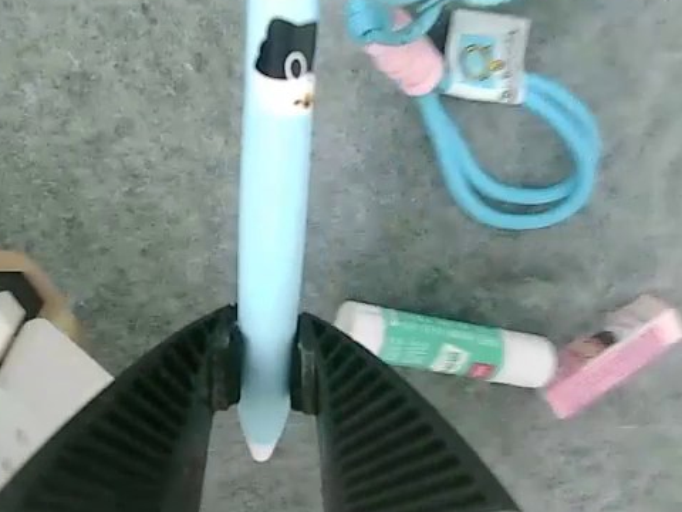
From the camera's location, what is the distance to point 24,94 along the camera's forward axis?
185 mm

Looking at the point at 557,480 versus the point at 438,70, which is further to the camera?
the point at 557,480

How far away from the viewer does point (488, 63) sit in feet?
0.70

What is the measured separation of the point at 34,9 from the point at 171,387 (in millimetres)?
133

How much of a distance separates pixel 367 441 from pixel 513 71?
160mm

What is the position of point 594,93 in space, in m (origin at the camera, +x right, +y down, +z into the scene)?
(0.090, -0.058, 0.231)

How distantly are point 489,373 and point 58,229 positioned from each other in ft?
0.51

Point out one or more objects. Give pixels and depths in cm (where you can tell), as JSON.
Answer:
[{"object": "pink eraser", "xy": [618, 354], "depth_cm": 25.5}, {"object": "glue stick", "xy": [445, 343], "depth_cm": 22.8}, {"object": "light blue pen", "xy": [276, 172]}]

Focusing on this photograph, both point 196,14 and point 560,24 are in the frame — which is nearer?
point 196,14

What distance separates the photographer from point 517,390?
0.867 ft

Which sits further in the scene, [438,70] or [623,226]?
[623,226]

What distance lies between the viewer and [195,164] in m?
0.20

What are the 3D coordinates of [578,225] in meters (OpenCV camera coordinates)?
(0.089, -0.012, 0.246)

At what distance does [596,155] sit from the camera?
23.5 centimetres

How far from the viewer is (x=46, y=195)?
197 mm

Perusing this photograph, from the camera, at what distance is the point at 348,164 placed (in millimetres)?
216

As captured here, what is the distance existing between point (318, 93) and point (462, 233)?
74 millimetres

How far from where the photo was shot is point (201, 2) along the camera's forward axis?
0.19m
